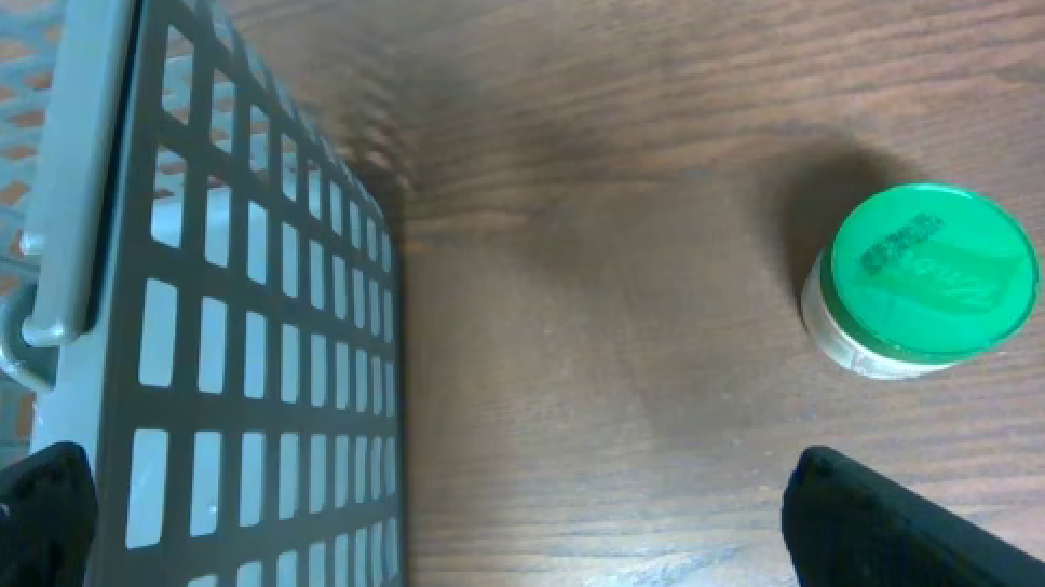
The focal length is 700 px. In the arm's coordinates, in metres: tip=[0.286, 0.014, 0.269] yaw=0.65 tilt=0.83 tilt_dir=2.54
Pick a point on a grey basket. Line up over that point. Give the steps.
Grey basket: at (20, 104)
Spot straight below the gripper: (615, 473)
Gap right in the picture ≈ -0.248 m
Gap up in the picture ≈ 0.161 m
Picture right, in the arm's axes = (cos(yaw), sin(yaw)) = (cos(0.65), sin(0.65)) = (0.796, 0.605)
Picture up, in the arm's axes = (-sin(yaw), cos(yaw)) = (-0.605, 0.796)
Move = gap right × picture right + gap up × picture up = -0.248 × (0.796, 0.605) + 0.161 × (-0.605, 0.796) = (-0.295, -0.022) m
Goal = tip + move = (0.286, 0.014) + (-0.295, -0.022) = (-0.009, -0.008) m
Distance to move = √((-0.295)² + (-0.022)²) = 0.296 m
Lined up to begin with (within 0.02 m)? 0.296 ≥ 0.02, so no
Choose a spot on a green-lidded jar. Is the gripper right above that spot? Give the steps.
Green-lidded jar: at (923, 281)
Spot straight below the gripper: (615, 473)
Gap right in the picture ≈ 0.120 m
Gap up in the picture ≈ 0.067 m
Picture right, in the arm's axes = (cos(yaw), sin(yaw)) = (cos(0.65), sin(0.65)) = (0.796, 0.605)
Picture up, in the arm's axes = (-sin(yaw), cos(yaw)) = (-0.605, 0.796)
Move = gap right × picture right + gap up × picture up = 0.120 × (0.796, 0.605) + 0.067 × (-0.605, 0.796) = (0.055, 0.126) m
Goal = tip + move = (0.286, 0.014) + (0.055, 0.126) = (0.341, 0.140) m
Distance to move = √(0.055² + 0.126²) = 0.137 m
Lined up (within 0.02 m)? 0.137 ≥ 0.02, so no
